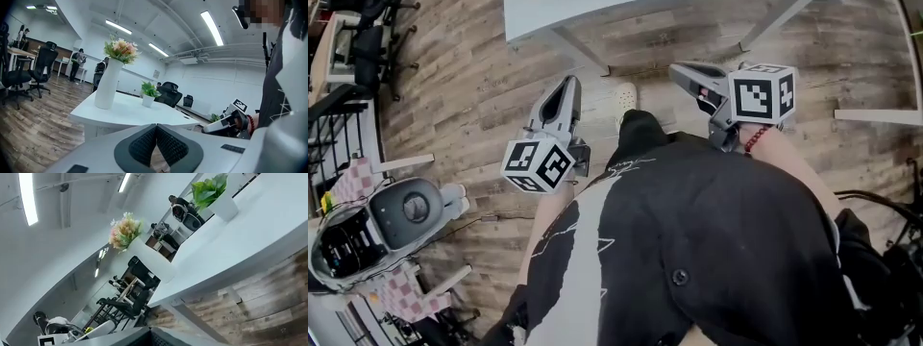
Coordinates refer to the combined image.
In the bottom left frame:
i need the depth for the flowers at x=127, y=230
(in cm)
43.7 cm.
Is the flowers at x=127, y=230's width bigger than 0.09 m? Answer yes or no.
Yes.
